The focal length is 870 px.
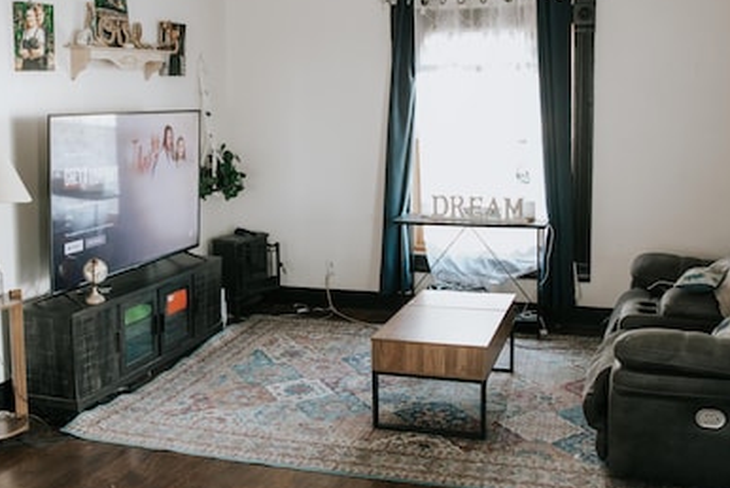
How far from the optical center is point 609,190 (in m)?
5.71

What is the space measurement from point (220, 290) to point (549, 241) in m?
2.15

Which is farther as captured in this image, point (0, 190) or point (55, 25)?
point (55, 25)

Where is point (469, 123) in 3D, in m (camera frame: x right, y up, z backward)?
(0.70, 0.81, -5.85)

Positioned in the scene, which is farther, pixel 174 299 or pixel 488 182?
pixel 488 182

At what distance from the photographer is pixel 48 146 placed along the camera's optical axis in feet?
13.6

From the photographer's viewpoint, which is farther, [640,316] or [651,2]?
[651,2]

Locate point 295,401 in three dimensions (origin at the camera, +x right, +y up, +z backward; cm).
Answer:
(-35, -79, -442)

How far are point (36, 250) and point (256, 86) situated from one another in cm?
240

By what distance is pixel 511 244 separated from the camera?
5904 mm

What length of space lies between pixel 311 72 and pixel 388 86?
23.2 inches

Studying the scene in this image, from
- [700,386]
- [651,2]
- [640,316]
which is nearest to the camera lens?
[700,386]

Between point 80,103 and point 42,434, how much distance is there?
5.93 feet

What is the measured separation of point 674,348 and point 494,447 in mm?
915

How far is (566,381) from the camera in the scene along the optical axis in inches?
186

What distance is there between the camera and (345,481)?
3547 mm

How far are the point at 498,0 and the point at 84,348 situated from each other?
3.41 m

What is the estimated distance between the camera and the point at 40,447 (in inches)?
153

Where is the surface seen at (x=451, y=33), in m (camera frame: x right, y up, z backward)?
(0.57, 1.41, -5.80)

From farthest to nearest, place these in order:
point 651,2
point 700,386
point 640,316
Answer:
point 651,2
point 640,316
point 700,386

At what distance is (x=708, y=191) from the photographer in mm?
5542

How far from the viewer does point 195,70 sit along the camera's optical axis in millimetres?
5971

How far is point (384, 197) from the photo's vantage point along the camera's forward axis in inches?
242
